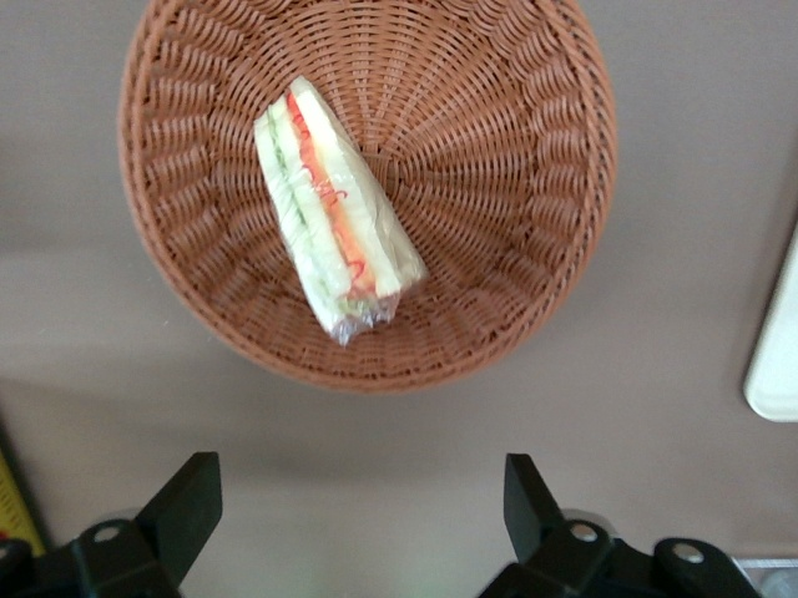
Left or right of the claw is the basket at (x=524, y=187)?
Right
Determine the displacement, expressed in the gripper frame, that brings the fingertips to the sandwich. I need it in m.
0.022 meters to the left, 0.076 meters up, 0.099 meters forward
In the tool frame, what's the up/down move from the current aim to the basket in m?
0.104 meters up
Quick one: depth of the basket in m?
About 0.329 meters
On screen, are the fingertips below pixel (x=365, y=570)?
No
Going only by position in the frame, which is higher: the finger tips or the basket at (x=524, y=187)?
The basket at (x=524, y=187)
